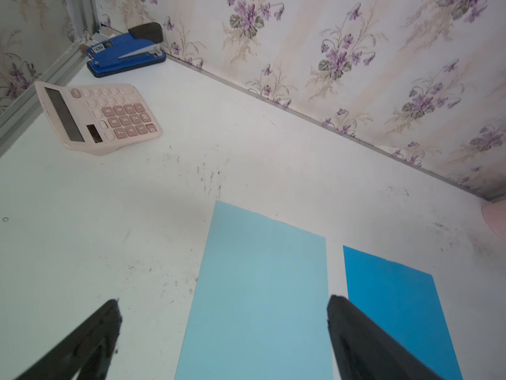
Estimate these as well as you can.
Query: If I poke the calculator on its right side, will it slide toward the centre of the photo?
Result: no
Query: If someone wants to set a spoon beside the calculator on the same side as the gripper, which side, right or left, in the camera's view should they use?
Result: right
